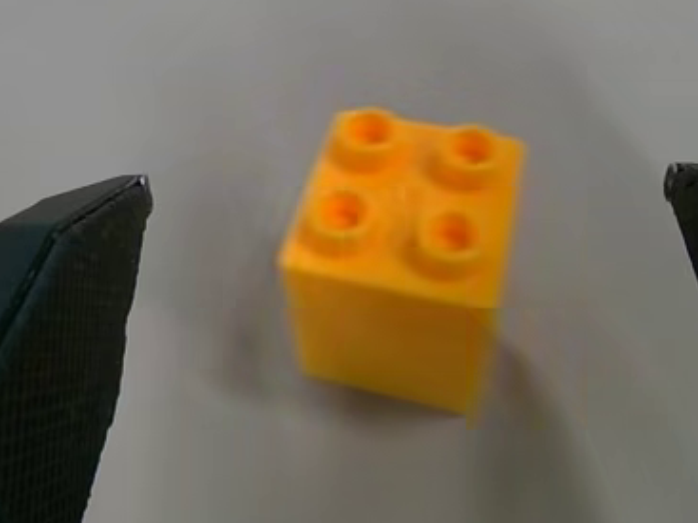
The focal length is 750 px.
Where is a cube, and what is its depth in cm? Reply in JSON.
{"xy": [406, 257], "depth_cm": 10.7}
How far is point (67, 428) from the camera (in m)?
0.071
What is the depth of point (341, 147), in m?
0.117
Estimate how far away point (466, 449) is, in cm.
12.3
